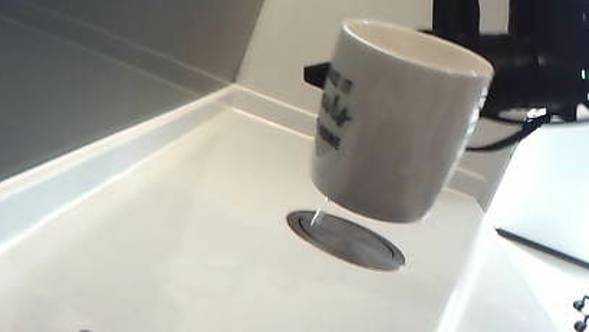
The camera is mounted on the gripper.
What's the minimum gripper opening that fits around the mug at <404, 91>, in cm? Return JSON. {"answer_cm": 8.3}
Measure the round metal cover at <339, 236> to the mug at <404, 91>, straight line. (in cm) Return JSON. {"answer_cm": 54.7}
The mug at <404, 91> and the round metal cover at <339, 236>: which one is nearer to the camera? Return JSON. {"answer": "mug"}
